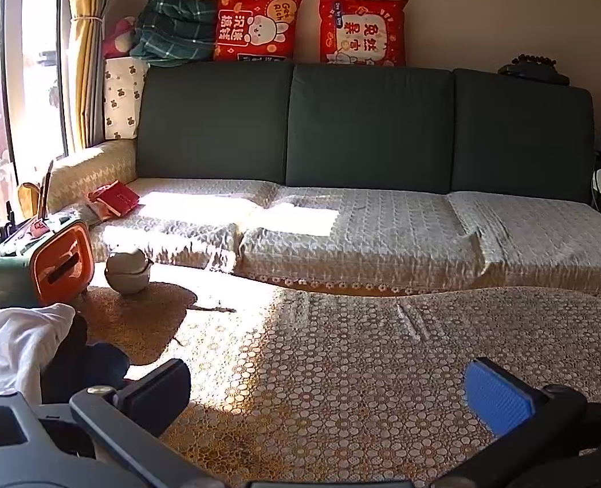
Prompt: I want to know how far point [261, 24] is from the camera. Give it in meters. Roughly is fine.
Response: Estimated at 1.57 m.

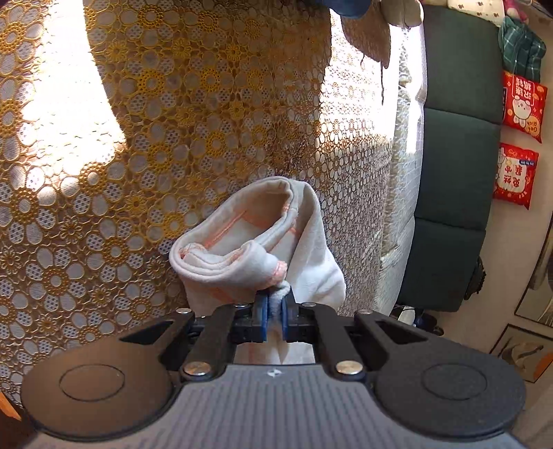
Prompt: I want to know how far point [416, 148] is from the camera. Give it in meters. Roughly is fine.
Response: Estimated at 0.98 m.

